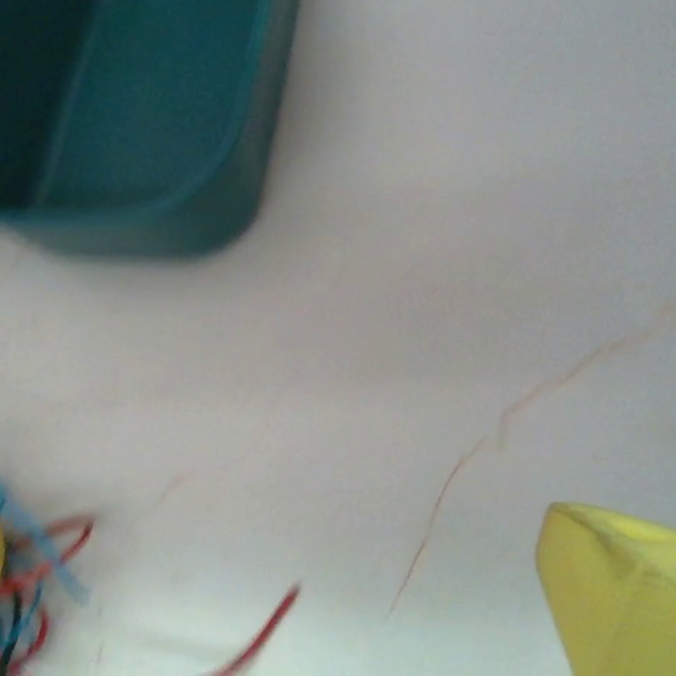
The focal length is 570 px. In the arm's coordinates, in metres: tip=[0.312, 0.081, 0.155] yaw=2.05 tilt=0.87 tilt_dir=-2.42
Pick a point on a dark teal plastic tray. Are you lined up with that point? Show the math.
Dark teal plastic tray: pixel (112, 112)
Spot straight below the gripper: (368, 542)
Error right in the image ≈ -0.133 m
Error up in the image ≈ 0.238 m
Image right, in the arm's axes = (cos(yaw), sin(yaw)) = (cos(2.05), sin(2.05)) = (-0.461, 0.887)
Image up, in the arm's axes = (-sin(yaw), cos(yaw)) = (-0.887, -0.461)
Move = error right × image right + error up × image up = -0.133 × (-0.461, 0.887) + 0.238 × (-0.887, -0.461) = (-0.150, -0.228) m
New position = tip + move = (0.312, 0.081) + (-0.150, -0.228) = (0.162, -0.147) m
Distance to move = √((-0.150)² + (-0.228)²) = 0.273 m
Lined up (within 0.02 m)? 0.273 ≥ 0.02, so no
